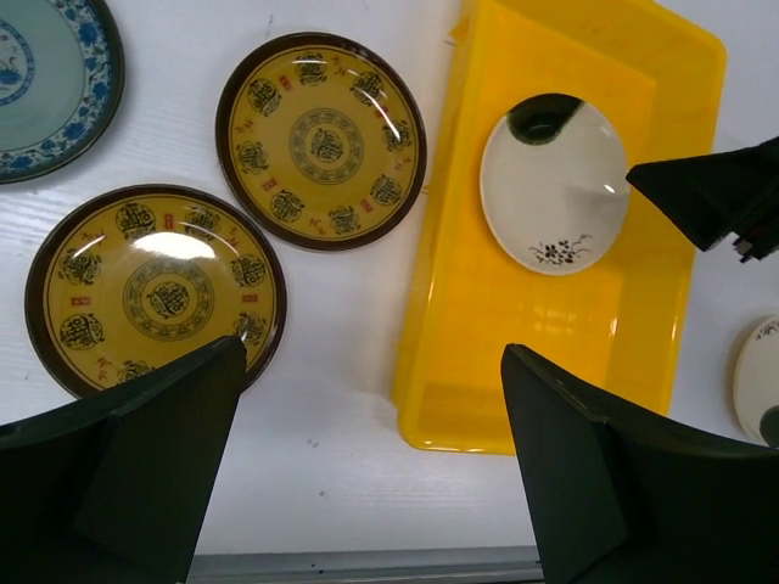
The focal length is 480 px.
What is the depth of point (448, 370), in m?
0.39
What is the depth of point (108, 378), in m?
0.30
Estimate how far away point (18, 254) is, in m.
0.28
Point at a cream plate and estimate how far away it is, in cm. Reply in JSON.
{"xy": [555, 195], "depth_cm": 41.9}
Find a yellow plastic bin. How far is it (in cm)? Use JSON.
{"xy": [628, 57], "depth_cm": 43.8}
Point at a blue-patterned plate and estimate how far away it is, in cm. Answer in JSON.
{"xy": [61, 45], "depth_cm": 28.3}
